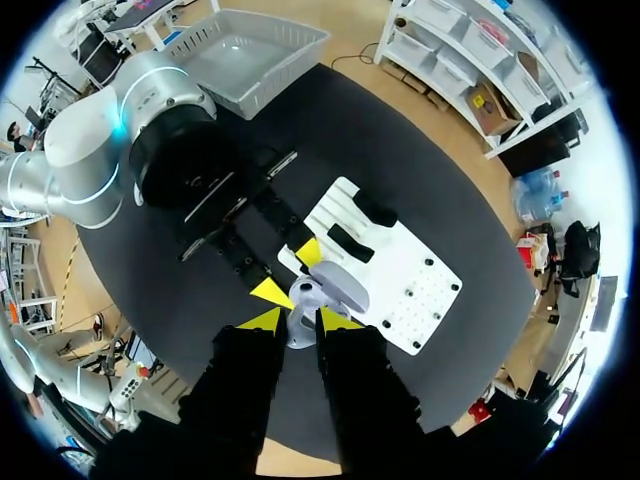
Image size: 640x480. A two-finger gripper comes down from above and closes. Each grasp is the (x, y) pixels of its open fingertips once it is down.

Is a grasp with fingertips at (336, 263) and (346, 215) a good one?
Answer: Yes

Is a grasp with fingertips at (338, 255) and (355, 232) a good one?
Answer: Yes

